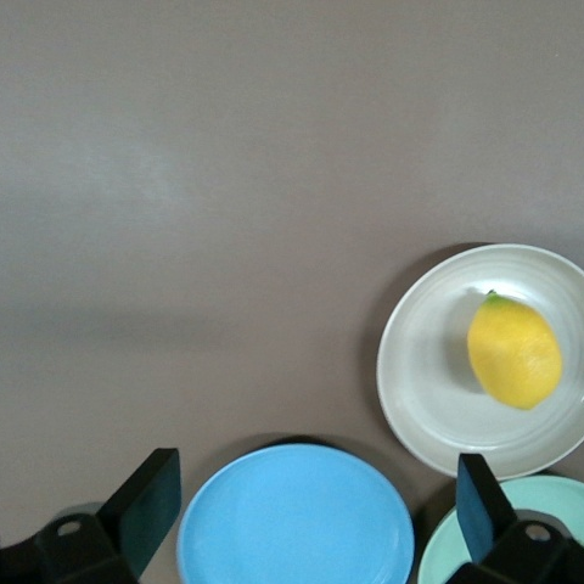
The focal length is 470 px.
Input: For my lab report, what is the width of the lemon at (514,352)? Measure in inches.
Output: Close to 2.8 in.
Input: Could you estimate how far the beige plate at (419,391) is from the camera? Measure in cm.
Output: Somewhere near 39.4 cm.
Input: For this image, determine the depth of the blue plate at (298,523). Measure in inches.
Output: Roughly 16.1 in from the viewpoint.
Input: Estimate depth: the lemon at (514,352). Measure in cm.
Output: I'd estimate 33.5 cm.
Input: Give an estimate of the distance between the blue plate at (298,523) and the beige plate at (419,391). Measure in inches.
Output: Roughly 6.2 in.
